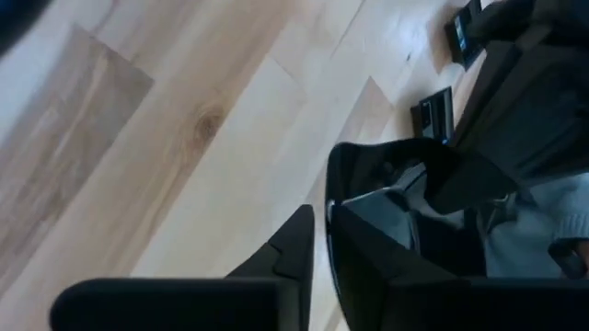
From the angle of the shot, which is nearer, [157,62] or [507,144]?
[507,144]

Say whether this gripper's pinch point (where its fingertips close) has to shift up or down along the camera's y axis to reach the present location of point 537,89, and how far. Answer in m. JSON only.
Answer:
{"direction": "up", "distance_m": 0.046}

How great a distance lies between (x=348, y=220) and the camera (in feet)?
0.299

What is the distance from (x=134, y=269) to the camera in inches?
6.44

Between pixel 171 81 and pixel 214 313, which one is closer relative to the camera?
pixel 214 313

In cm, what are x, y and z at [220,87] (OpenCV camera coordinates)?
(-4.6, -4.9, 17.9)

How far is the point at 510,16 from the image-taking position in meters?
0.150

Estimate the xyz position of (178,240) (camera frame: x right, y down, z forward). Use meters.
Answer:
(-0.070, 0.043, 0.176)

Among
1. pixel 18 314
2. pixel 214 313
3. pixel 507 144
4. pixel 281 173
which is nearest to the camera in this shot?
pixel 214 313

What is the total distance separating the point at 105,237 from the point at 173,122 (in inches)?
2.74

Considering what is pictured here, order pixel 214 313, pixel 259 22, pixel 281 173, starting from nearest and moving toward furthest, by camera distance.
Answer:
1. pixel 214 313
2. pixel 259 22
3. pixel 281 173

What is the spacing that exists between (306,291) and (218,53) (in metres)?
0.152

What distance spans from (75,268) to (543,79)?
215mm

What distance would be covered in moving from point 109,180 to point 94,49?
0.209 ft

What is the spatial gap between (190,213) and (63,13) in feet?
0.375

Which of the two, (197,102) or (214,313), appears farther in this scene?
(197,102)

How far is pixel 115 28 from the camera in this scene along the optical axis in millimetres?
143

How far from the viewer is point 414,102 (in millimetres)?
303

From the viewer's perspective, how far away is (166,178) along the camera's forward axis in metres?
0.167

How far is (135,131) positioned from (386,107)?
0.211 m

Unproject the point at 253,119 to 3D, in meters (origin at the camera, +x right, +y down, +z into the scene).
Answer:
(-0.028, -0.032, 0.195)

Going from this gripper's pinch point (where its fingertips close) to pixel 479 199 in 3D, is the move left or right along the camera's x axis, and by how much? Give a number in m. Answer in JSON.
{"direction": "right", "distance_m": 0.071}

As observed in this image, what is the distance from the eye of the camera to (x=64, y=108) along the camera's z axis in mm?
136

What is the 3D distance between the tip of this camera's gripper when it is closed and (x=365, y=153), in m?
0.043

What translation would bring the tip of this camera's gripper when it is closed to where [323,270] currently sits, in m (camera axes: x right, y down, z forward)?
(0.013, 0.069, 0.146)

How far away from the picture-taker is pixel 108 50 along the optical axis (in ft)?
0.468

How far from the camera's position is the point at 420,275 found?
2.33 inches
